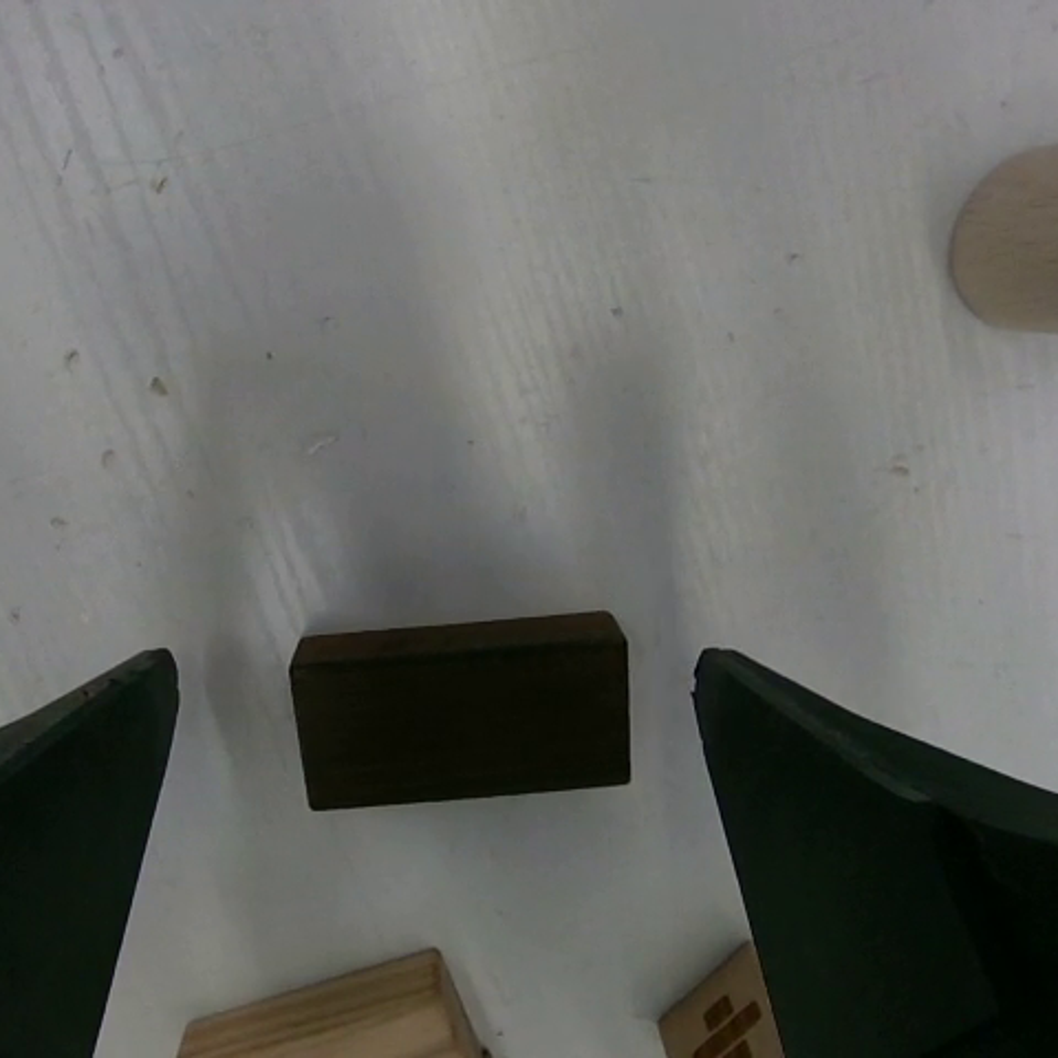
the dark brown block located at (492, 706) length:
2.3 inches.
gripper opening for the dark brown block located at (492, 706):
1.2 inches.
the dark brown block located at (492, 706) depth from viewpoint:
6.0 inches.
